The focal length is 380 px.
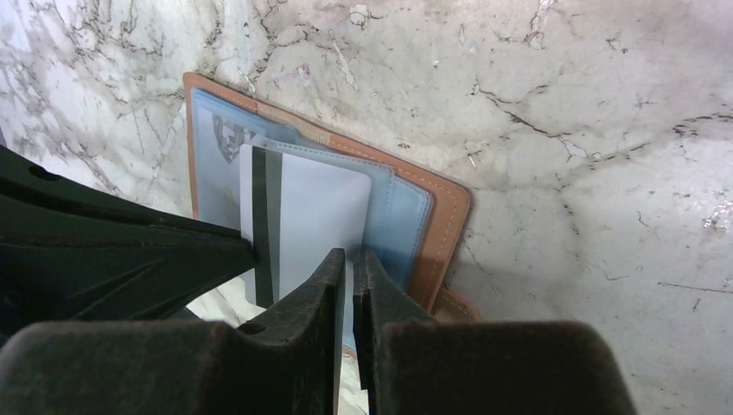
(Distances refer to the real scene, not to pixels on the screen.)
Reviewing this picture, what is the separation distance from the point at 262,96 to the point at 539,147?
0.390 ft

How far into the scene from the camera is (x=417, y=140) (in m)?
0.128

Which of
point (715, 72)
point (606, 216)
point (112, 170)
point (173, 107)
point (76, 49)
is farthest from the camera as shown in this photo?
point (112, 170)

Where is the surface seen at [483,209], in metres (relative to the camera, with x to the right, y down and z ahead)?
(0.037, 0.000, 0.121)

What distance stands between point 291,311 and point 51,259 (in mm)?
101

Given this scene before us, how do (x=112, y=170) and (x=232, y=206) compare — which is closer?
(x=232, y=206)

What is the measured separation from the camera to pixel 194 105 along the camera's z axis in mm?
184

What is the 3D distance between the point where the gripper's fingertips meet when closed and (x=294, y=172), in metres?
0.041

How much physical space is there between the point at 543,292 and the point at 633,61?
0.069 metres

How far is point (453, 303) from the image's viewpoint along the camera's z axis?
139 mm

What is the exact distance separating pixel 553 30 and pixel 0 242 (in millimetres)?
166

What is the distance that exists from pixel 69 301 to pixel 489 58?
0.551ft

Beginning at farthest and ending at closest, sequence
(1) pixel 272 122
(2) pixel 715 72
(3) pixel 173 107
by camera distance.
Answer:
(3) pixel 173 107
(1) pixel 272 122
(2) pixel 715 72

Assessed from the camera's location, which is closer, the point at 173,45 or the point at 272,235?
the point at 272,235

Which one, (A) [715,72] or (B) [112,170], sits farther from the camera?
(B) [112,170]

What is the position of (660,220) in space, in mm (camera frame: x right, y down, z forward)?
(74, 3, 94)

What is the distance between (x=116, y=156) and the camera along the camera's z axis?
0.287 m

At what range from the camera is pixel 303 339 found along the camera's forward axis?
0.206ft

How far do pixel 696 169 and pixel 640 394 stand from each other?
2.70 inches

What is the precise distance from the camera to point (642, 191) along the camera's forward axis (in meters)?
0.094

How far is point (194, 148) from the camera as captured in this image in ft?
0.650

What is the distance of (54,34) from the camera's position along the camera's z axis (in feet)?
0.935

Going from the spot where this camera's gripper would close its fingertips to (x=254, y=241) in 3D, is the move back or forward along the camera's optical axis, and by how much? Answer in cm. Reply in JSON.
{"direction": "forward", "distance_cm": 2.3}

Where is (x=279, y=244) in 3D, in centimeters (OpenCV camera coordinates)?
(-4.0, 1.5, 16.8)

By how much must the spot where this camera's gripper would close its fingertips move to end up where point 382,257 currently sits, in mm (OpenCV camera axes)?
(12, 0, -2)

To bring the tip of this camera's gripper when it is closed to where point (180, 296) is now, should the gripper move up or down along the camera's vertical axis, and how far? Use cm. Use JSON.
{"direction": "down", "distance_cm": 1.9}

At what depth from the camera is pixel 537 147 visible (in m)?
0.106
